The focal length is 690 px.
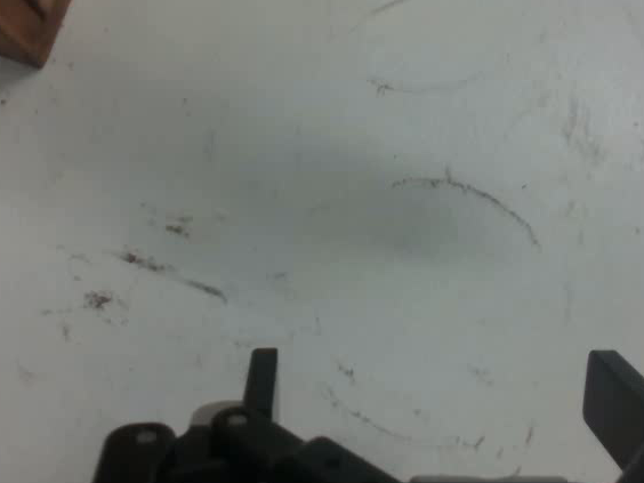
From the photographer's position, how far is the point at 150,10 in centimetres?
31.0

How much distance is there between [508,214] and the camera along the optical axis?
1.007ft

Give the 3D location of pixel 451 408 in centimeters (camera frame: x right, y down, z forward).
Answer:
(5.6, 7.2, 29.9)

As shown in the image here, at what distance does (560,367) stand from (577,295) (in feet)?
0.106

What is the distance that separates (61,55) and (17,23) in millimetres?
35

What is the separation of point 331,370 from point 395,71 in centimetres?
13.6

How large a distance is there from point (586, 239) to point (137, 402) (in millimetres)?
207

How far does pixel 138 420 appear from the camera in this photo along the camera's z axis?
29.7 cm

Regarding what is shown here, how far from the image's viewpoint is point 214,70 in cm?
30.9

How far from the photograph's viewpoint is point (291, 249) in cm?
30.3

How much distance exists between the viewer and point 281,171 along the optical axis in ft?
1.002

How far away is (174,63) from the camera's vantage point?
1.012 feet

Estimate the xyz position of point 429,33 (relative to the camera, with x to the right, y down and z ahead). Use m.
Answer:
(0.049, -0.094, 0.314)

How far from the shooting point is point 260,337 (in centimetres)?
29.9

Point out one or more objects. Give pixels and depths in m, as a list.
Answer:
- brown wooden box (2, 8): 0.259 m
- white table (323, 120): 0.308 m
